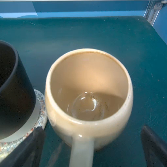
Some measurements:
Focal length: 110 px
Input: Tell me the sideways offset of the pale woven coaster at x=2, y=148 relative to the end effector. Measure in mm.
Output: 116 left
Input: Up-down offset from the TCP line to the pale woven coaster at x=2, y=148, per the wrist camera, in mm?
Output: 70 down
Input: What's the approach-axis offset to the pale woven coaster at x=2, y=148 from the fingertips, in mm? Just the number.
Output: 28
